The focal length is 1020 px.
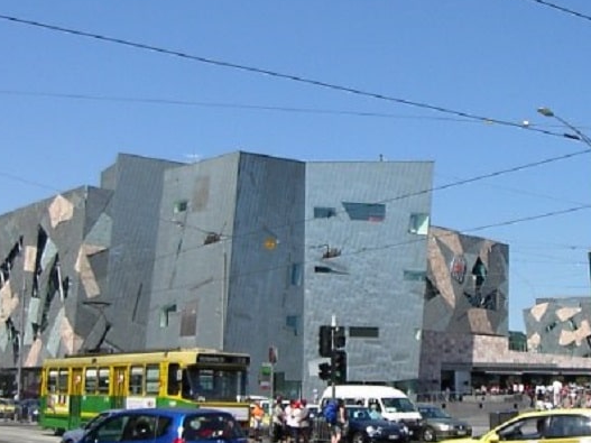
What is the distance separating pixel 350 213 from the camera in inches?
2887

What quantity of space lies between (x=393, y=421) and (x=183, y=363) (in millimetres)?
9127

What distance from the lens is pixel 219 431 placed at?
660 inches

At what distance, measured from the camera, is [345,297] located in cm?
7265

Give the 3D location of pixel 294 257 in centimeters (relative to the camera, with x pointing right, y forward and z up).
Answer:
(-7, 7232, -254)

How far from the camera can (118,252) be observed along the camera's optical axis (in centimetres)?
7861

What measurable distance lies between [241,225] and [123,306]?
13.4 metres

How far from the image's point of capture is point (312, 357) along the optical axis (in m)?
71.6

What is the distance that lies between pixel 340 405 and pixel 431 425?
5483 mm

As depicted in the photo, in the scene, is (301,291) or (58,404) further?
(301,291)

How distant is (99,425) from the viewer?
17611mm

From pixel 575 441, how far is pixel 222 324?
51.4 metres

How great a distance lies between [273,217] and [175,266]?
28.3 ft

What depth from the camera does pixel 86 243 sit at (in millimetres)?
79852

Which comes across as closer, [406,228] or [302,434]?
[302,434]

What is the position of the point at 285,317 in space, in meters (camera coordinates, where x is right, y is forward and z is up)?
(-0.70, 71.34, -6.72)

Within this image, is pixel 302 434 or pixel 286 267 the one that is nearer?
pixel 302 434

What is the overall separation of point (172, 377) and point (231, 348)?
1502 inches

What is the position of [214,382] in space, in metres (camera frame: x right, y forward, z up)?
(-2.44, 31.14, -4.89)

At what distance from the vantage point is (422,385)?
79.5 meters

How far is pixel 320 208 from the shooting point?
73183mm
